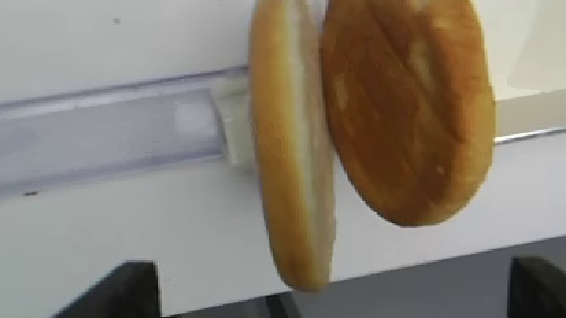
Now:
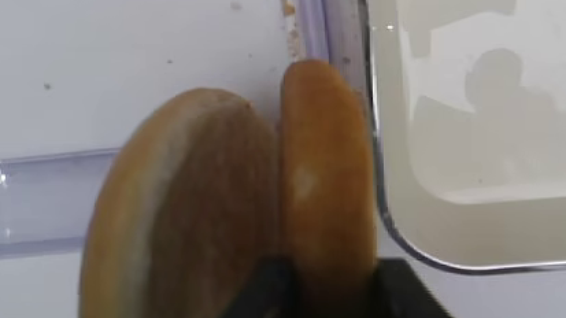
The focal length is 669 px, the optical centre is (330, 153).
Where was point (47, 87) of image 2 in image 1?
[115, 21]
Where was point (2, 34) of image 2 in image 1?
out of view
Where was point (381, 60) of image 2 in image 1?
out of view
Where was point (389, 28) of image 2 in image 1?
out of view
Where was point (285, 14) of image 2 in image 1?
out of view
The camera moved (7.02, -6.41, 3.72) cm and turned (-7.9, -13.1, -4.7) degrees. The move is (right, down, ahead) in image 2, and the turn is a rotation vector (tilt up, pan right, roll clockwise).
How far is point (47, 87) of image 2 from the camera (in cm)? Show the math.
Same point in image 1: (115, 21)
Lens distortion: small
Corrected for the turn = (115, 21) rotated by (7.9, 13.1, 4.7) degrees = (285, -81)
Disparity in x = 285 - 47 = 238 px
Pixels from centre = 285 - 330 = -45 px
Depth = (focal length * move right - pixels from centre * move ahead) / disparity = (669 * 7.02 - (-45) * 3.72) / 238 = (4696.38 - (-167.4)) / 238 = 4863.78 / 238 = 20.4 cm
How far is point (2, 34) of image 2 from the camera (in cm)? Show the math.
Same point in image 1: out of view, so can't triangulate
Depth ~ 19.8 cm
